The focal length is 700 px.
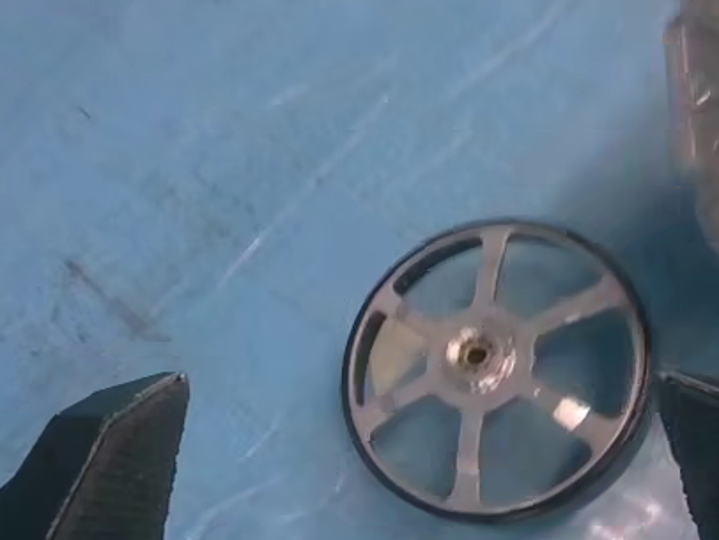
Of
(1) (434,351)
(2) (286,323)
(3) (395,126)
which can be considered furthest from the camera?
(3) (395,126)

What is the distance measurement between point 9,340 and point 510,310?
17.8cm

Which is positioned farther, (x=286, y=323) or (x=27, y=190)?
(x=27, y=190)

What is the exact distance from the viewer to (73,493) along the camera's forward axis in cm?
6.5

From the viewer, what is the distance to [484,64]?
0.252m

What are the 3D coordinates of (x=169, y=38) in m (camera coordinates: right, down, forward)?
(-0.077, -0.094, 0.287)

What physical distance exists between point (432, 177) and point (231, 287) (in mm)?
77

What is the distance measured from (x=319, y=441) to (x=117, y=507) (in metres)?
0.129

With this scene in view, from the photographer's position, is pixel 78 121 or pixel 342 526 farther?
pixel 78 121

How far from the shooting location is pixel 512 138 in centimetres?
23.5

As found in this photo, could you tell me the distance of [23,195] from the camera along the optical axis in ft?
0.883

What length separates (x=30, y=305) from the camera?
24.9cm

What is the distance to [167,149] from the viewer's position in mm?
263

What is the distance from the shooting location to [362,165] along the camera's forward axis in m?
0.243

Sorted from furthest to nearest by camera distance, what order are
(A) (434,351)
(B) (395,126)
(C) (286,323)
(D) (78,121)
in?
(D) (78,121)
(B) (395,126)
(C) (286,323)
(A) (434,351)

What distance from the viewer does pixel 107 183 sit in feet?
0.861

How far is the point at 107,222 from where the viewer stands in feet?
0.835

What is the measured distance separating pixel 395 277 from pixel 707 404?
0.118m

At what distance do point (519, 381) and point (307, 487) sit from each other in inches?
2.78

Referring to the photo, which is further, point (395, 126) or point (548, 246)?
point (395, 126)

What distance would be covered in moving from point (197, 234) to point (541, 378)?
0.129 metres

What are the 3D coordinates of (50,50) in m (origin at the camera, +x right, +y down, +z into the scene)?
(-0.132, -0.094, 0.299)

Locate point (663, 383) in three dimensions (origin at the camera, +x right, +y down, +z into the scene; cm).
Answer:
(4.5, 1.7, 10.3)
